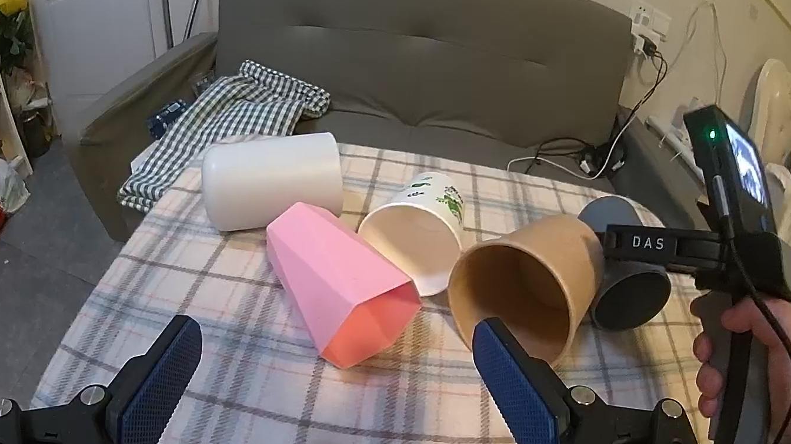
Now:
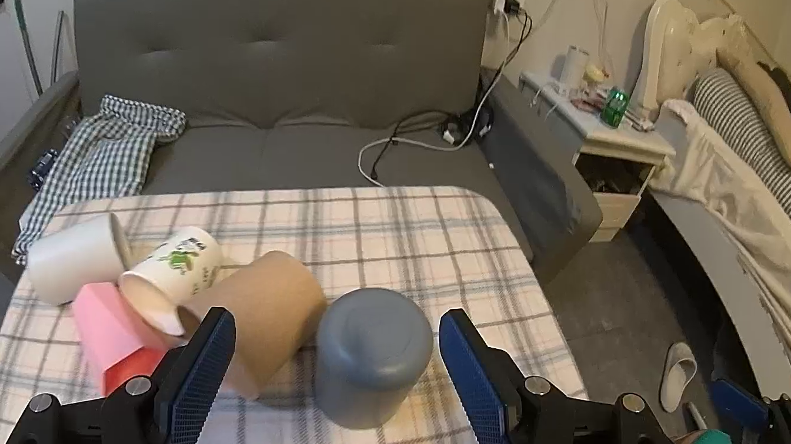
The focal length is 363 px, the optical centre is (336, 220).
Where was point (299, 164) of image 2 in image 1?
hidden
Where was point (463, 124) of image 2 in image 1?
[596, 157]
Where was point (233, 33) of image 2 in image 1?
[393, 23]
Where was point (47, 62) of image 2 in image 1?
[183, 18]
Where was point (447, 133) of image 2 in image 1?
[584, 162]
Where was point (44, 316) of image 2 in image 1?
[198, 243]
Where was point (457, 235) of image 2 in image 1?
hidden
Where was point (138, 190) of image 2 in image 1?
hidden
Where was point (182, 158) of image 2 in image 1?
hidden
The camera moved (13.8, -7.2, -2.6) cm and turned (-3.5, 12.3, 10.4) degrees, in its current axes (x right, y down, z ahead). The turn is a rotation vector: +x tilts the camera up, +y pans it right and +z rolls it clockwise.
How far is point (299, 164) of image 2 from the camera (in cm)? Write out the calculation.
In image 1: hidden, so can't triangulate
Depth by eye ~ 81.8 cm
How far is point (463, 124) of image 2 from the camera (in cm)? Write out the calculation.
In image 1: (596, 157)
Lens distortion: too large to triangulate
Depth by eye ~ 93.7 cm
